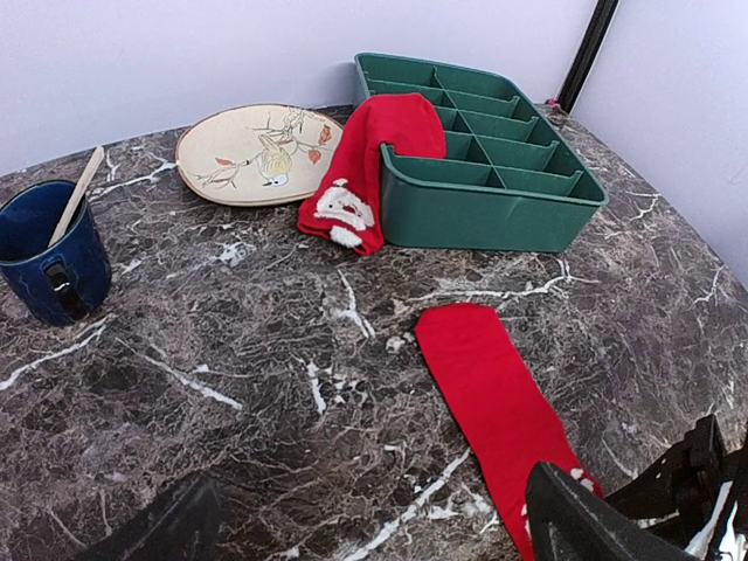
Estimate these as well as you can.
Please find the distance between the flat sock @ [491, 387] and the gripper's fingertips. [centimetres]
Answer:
21.9 cm.
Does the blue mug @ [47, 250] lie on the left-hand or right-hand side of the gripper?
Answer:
Left.
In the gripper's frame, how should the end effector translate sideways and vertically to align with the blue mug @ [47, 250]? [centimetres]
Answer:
Left by 20.7 cm, up by 2.0 cm.
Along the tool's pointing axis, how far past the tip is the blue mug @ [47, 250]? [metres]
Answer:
0.132 m.
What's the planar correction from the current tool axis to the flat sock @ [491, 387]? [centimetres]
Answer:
Right by 9.4 cm, down by 10.4 cm.
